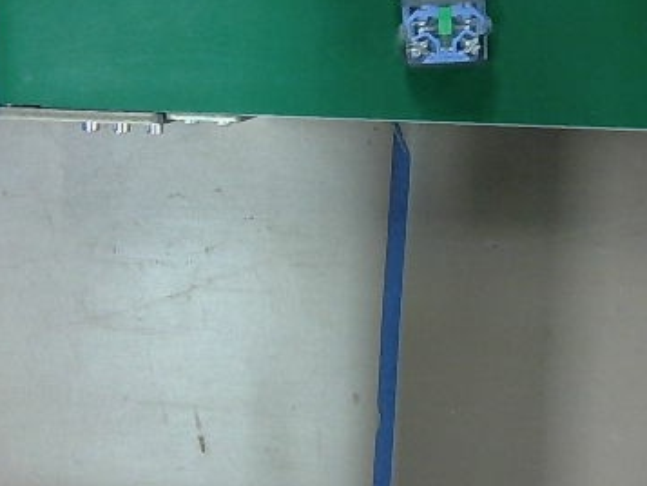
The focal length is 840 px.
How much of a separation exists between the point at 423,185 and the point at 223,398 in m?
0.161

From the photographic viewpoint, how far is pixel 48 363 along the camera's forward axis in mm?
474

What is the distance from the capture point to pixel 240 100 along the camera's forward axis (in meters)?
0.369

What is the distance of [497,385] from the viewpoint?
464 mm

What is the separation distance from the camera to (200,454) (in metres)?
0.480

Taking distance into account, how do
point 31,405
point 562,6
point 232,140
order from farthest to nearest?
point 31,405 > point 232,140 > point 562,6

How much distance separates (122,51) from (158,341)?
169 millimetres

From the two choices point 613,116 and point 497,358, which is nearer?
point 613,116

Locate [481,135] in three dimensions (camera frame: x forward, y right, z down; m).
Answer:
(0.438, 0.083, -0.057)

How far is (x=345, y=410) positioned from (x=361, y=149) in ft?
0.478

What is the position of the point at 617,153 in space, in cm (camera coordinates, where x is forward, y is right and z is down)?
(43.5, 15.6, -4.8)

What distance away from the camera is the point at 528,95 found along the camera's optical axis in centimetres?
36.1

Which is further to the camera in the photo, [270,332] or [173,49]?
[270,332]

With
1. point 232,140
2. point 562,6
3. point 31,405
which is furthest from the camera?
point 31,405

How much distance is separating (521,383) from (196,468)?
18.8 centimetres

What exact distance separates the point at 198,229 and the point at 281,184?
0.051 metres

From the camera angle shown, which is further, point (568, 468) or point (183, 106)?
point (568, 468)

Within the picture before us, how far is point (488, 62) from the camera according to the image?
14.17 inches

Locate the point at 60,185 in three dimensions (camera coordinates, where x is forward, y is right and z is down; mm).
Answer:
(455, -138, -30)

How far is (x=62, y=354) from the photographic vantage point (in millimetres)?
473

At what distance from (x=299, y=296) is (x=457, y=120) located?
14.5 cm

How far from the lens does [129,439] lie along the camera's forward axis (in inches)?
18.91

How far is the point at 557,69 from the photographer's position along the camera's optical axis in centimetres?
35.9
